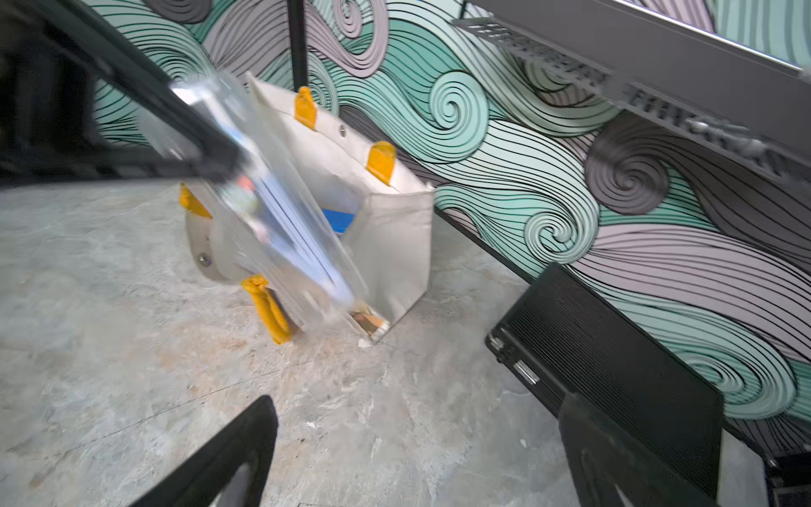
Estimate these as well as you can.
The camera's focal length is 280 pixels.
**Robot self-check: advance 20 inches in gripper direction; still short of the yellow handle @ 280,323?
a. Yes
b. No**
b

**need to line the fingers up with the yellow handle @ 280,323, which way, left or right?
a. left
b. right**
a

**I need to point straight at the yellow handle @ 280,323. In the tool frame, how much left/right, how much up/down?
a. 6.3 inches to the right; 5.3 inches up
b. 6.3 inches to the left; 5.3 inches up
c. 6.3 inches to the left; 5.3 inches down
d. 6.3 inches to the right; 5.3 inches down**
c

